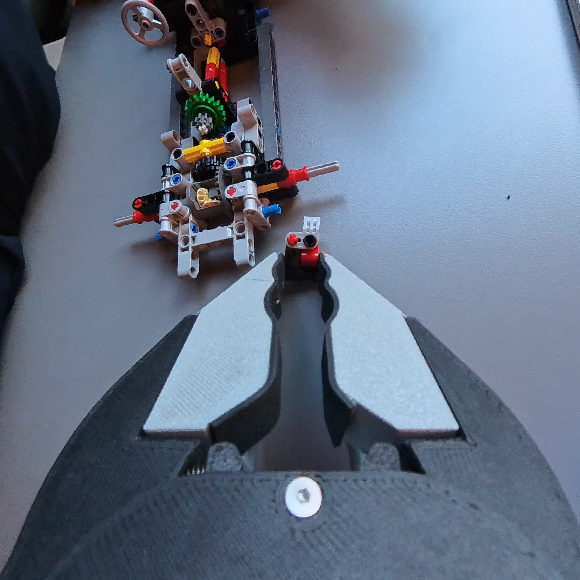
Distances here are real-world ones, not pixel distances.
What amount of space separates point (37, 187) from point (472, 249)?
11.95 inches

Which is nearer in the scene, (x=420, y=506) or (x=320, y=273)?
(x=420, y=506)

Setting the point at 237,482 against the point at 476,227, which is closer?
the point at 237,482

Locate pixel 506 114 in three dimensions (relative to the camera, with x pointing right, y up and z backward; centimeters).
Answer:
(10.4, 8.4, -14.2)

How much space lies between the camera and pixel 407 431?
0.06 meters

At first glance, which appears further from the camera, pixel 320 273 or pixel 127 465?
pixel 320 273

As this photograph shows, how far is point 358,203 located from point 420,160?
37mm

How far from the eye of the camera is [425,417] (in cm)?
6.5

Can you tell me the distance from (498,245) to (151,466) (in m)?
0.15

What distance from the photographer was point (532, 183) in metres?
0.13

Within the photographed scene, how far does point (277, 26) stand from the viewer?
205 mm

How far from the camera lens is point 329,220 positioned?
0.16 meters

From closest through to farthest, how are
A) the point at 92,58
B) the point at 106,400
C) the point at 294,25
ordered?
the point at 106,400, the point at 294,25, the point at 92,58

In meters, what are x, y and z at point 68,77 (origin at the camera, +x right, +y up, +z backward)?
(-0.189, 0.182, -0.269)

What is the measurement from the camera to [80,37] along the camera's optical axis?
0.28m

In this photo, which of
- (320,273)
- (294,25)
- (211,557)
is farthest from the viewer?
(294,25)

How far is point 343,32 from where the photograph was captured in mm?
186

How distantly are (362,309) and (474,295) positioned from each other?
0.06m

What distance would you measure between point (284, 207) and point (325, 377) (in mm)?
114

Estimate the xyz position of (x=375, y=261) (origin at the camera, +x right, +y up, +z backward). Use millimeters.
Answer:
(41, 14, -146)

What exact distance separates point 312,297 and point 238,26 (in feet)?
0.59

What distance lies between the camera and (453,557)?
43 mm

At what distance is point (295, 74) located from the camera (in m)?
0.19
